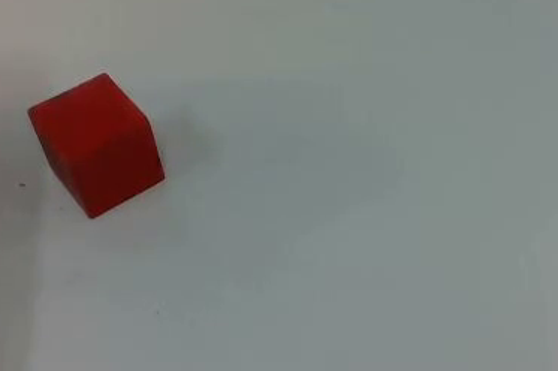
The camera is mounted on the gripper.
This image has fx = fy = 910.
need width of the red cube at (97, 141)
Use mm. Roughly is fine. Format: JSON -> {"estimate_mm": 57}
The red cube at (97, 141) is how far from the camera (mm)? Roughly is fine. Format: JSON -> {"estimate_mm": 485}
